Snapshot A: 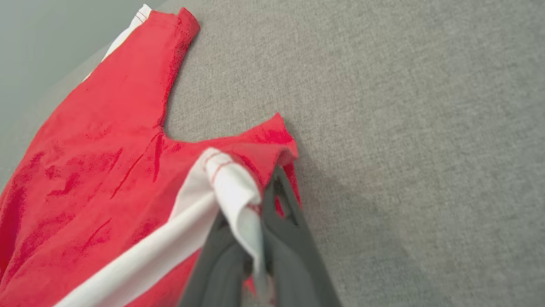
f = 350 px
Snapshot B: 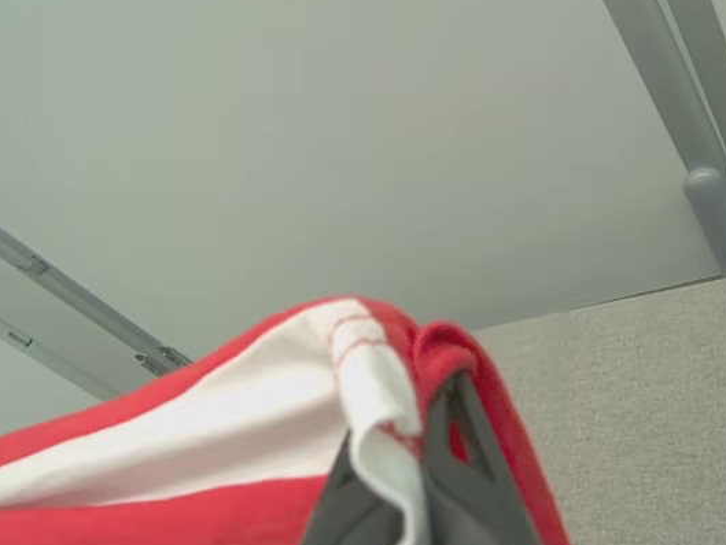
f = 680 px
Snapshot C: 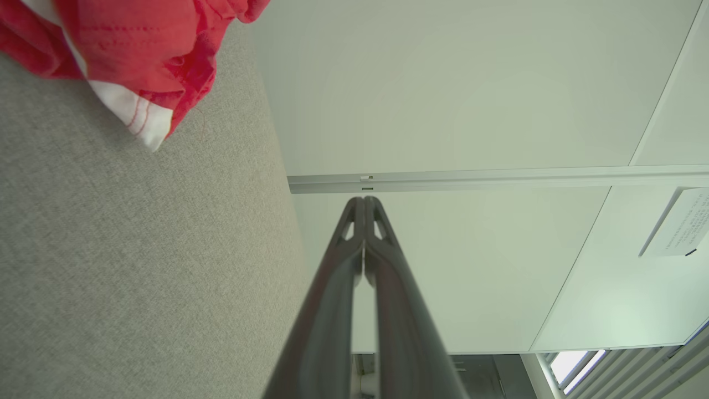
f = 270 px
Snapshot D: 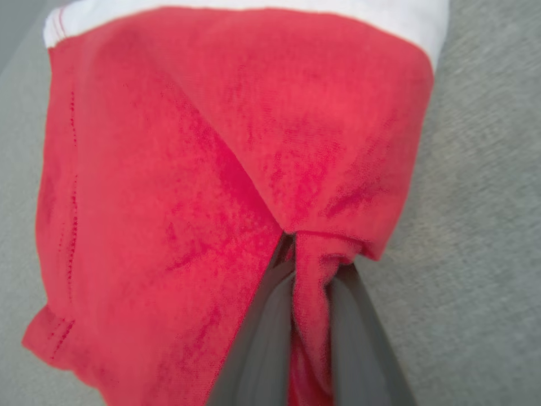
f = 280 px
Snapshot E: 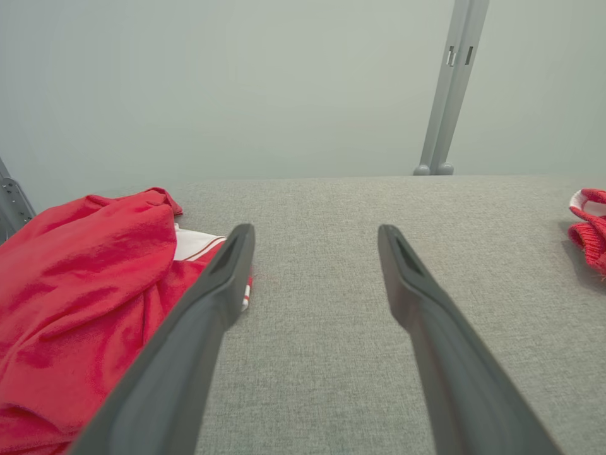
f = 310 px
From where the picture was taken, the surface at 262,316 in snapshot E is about 22.5 cm away.
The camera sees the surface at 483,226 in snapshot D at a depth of 8.7 cm.
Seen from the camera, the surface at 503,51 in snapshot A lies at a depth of 15.5 cm.
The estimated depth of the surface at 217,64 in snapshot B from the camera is 75.0 cm.
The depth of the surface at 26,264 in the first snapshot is 25.0 cm.
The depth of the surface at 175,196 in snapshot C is 19.0 cm.
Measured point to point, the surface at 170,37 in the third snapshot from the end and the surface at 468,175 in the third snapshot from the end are 77.5 cm apart.
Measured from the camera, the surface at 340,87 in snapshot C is 66.5 cm away.
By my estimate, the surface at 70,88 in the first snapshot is 40.0 cm from the camera.
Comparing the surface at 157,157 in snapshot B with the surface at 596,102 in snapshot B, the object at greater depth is the surface at 157,157 in snapshot B.
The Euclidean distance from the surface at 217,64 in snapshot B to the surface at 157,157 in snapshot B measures 18.7 cm.
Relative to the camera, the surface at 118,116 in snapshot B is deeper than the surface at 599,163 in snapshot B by 14.3 cm.
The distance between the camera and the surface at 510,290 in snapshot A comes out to 12.7 cm.
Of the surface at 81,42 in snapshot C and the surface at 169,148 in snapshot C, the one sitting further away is the surface at 169,148 in snapshot C.
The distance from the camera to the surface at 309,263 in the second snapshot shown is 96.3 cm.
